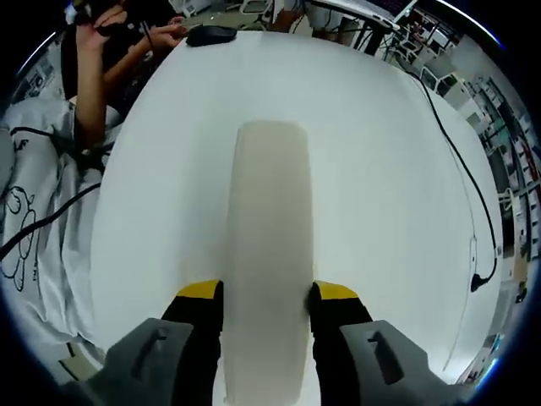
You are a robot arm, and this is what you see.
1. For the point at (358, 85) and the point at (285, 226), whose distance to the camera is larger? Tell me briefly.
Looks like the point at (358, 85).
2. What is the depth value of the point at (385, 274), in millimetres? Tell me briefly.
Approximately 135 mm.
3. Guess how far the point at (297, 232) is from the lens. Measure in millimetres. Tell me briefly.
It's 112 mm away.
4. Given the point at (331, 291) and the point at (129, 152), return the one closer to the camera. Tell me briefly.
That would be the point at (331, 291).
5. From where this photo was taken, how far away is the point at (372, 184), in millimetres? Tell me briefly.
The point at (372, 184) sits about 160 mm away.
